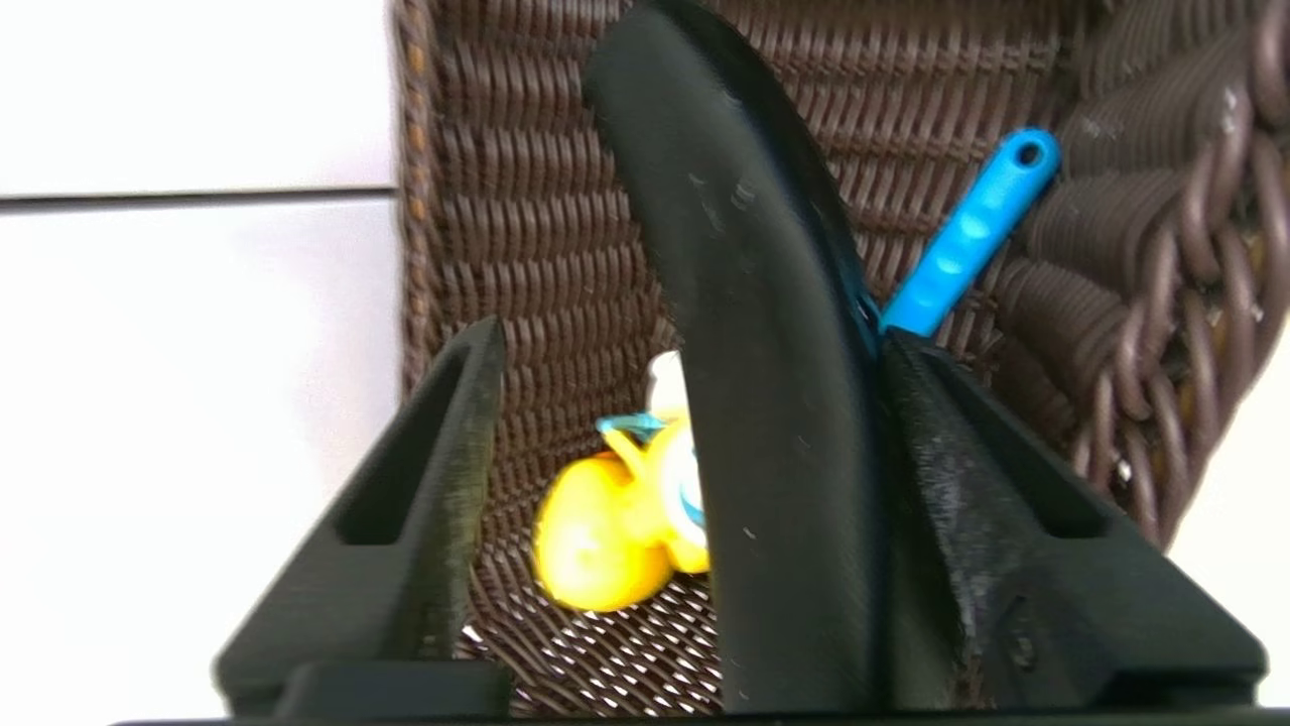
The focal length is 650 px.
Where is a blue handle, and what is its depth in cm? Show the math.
Pixel: (1019, 172)
Edges: (948, 220), (994, 252)
Apparent size = sqrt((994 - 948)^2 + (252 - 220)^2) = 56 px
Real size: about 1.5 cm
Depth = focal length * real size / apparent size = 650 * 1.5 / 56 = 17.4 cm
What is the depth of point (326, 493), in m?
0.22
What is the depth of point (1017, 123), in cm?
17.3
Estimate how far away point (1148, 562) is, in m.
0.07
